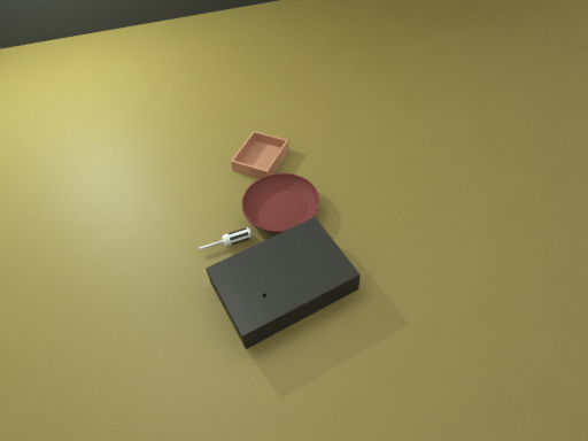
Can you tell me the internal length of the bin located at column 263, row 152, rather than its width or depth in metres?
0.08 m

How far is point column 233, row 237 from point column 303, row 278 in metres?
0.14 m

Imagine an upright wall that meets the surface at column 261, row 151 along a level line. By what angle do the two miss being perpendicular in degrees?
0 degrees

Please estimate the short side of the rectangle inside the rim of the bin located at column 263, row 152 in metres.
0.06 m

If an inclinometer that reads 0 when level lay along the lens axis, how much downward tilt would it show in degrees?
51 degrees

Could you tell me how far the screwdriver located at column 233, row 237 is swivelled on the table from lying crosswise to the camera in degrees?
21 degrees

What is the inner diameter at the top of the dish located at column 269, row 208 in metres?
0.12 m

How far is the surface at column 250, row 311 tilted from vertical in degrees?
90 degrees

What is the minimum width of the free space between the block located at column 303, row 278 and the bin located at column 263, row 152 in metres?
0.14 m

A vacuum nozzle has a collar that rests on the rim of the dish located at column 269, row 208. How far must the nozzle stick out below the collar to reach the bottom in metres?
0.02 m

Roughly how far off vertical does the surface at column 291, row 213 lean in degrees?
90 degrees

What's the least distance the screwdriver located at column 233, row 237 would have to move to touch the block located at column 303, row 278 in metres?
0.04 m

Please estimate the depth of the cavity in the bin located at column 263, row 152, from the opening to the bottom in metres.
0.02 m

